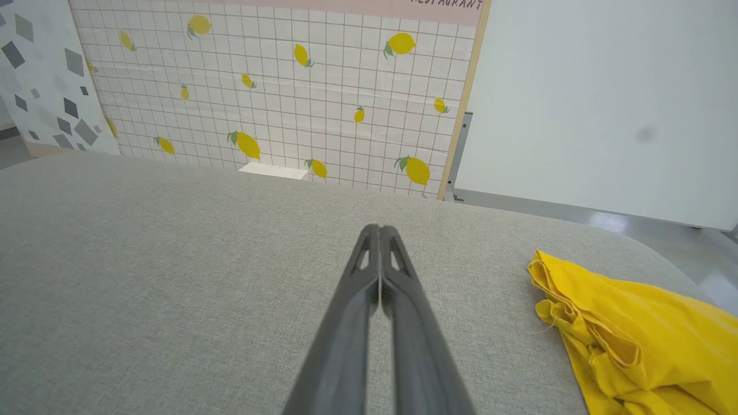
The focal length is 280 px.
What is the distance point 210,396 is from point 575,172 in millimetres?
1200

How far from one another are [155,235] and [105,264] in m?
0.05

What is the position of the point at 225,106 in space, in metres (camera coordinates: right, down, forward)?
(-0.469, -0.327, 0.918)

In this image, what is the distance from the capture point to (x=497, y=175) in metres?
1.06

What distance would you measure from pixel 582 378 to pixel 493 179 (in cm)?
94.6

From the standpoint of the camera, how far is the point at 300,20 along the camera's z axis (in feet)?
2.49

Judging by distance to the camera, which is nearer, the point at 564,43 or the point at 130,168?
the point at 130,168

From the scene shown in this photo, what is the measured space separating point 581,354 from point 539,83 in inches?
36.20

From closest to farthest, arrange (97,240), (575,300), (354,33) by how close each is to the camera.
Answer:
(575,300), (97,240), (354,33)

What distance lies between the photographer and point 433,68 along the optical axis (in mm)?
765

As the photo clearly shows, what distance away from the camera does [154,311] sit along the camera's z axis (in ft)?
0.73

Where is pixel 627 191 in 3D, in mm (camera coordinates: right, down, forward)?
(931, -59, 1005)

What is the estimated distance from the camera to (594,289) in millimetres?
253

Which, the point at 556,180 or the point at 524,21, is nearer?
the point at 524,21

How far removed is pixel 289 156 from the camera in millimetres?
972

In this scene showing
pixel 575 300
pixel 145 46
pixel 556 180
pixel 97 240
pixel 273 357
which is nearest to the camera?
pixel 273 357

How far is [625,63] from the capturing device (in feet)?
2.68

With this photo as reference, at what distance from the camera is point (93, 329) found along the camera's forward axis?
0.20 metres

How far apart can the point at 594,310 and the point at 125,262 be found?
42.2 centimetres

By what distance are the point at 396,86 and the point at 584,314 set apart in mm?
727

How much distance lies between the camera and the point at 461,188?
110.8cm

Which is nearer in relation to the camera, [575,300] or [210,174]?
[575,300]

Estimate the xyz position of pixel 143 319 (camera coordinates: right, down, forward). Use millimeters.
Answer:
(-176, 87, 215)
